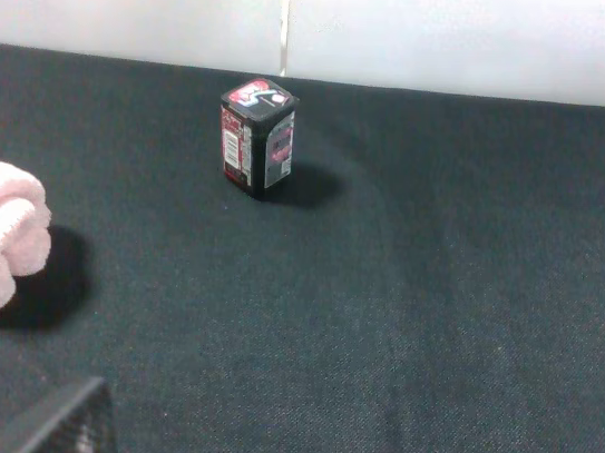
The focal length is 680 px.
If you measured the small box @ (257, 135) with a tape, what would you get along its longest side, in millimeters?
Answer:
88 millimeters.
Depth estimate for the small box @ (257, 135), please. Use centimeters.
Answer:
49 centimeters.
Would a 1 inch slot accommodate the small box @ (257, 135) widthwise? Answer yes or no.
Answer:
No.
